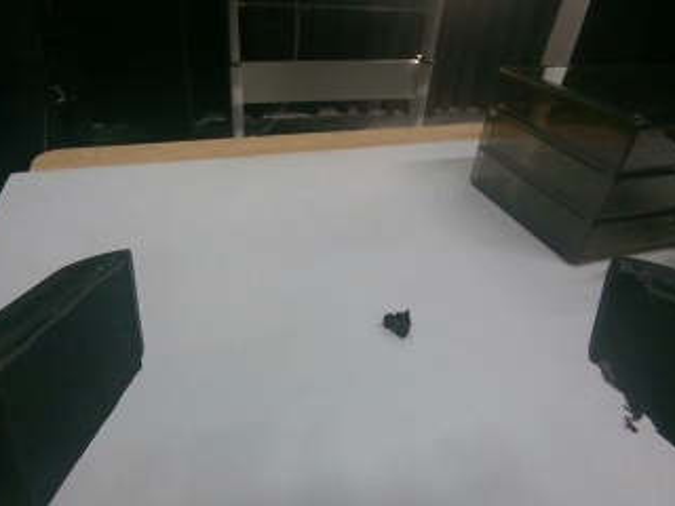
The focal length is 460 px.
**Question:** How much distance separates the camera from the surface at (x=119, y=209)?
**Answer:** 34.0 cm

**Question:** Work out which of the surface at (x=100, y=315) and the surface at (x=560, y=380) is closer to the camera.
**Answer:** The surface at (x=100, y=315)

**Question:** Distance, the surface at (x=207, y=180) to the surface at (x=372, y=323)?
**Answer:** 20.8 cm

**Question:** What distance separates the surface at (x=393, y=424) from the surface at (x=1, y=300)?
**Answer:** 22.7 cm

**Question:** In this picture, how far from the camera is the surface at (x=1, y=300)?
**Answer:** 25.3 cm

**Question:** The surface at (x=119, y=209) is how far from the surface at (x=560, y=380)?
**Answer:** 31.3 cm

